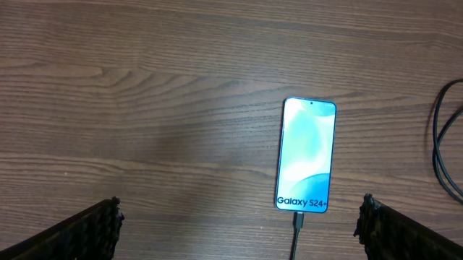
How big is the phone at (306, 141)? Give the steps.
Actual size ~ 15.6 cm
Endpoints: (300, 211), (310, 99)
Size in pixels = sqrt((310 - 300)**2 + (211 - 99)**2) = 112 px
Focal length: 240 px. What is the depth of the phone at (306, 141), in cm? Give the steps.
Depth = focal length * actual size / size in pixels = 240 * 15.6 / 112 = 33.4 cm
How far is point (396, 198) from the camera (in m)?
0.34
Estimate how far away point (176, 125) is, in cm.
32.2
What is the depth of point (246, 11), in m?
0.34
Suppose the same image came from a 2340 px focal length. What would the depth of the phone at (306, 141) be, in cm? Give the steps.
Depth = focal length * actual size / size in pixels = 2340 * 15.6 / 112 = 325.9 cm
